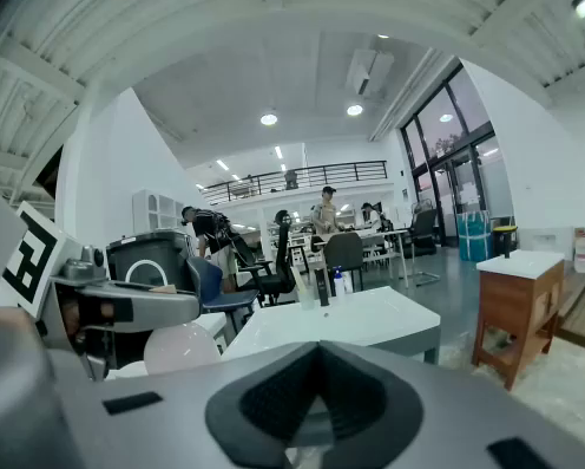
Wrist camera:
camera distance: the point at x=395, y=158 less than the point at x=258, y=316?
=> nope
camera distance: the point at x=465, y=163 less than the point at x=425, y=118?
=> yep
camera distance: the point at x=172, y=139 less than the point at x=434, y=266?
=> nope
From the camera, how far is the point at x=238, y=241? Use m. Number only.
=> 2.29
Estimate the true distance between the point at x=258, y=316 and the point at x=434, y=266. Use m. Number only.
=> 3.09
